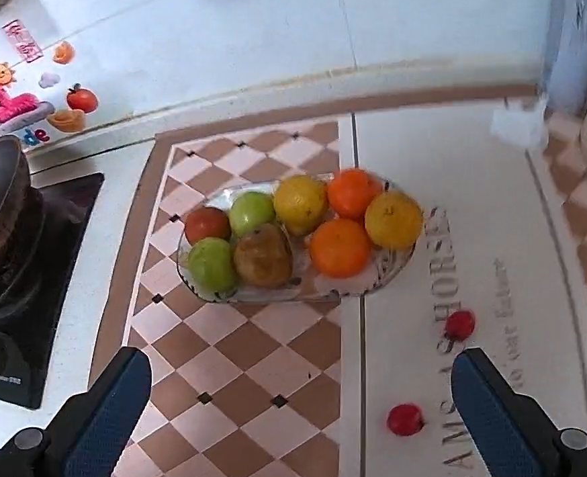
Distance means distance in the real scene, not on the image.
* **the spot at (244, 107)–the spot at (109, 98) distance:** 9 inches
* **the spot at (165, 146)–the spot at (266, 169) distance:** 8 inches
* **the spot at (383, 283)–the spot at (354, 93) distance:** 12 inches
* **range to the spot at (244, 107):** 24 inches
* **nearer to lens (the spot at (383, 283) / the spot at (109, 98)):** The spot at (383, 283)
* **camera depth of the spot at (266, 169):** 22 inches
* **distance from camera to the spot at (205, 285):** 17 inches
* **depth of the spot at (165, 146):** 25 inches
